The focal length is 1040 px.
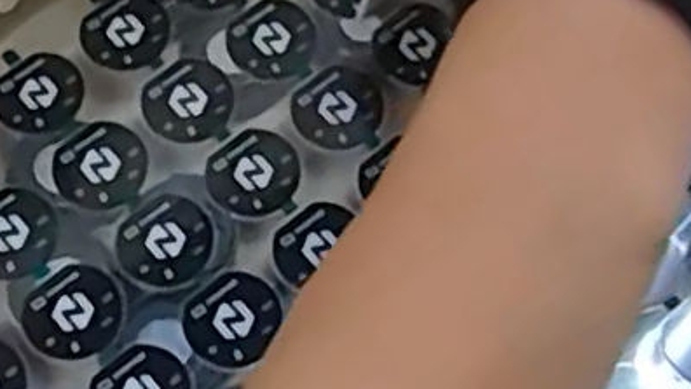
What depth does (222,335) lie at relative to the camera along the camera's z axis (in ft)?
0.837

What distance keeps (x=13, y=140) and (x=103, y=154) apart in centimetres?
2.4

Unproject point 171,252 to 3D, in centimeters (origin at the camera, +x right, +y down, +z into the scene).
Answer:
(-4.4, 1.5, 26.3)

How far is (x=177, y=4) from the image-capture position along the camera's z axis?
0.950ft

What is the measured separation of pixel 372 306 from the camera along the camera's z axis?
178 millimetres

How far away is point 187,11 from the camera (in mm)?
289

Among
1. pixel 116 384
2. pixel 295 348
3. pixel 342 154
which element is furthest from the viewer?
pixel 342 154

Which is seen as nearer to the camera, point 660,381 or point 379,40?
point 660,381

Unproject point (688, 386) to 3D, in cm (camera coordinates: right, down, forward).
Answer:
(8.4, 4.7, 25.4)

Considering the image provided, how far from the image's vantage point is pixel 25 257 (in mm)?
261

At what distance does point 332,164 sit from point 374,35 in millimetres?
39

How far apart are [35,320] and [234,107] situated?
76mm

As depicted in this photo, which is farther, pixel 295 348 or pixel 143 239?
pixel 143 239

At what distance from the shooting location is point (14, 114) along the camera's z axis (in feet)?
0.904

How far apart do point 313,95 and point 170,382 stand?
0.281 ft

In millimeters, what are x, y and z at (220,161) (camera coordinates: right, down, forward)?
(-33, -9, 273)

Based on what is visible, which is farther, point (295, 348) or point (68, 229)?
point (68, 229)

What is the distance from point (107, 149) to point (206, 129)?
26 mm

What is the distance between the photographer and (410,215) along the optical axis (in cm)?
18.5

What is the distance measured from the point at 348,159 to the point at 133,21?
7.1 centimetres

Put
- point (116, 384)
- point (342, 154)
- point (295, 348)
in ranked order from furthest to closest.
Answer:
1. point (342, 154)
2. point (116, 384)
3. point (295, 348)

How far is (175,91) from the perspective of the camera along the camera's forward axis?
10.99 inches

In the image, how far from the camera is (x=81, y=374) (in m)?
0.258
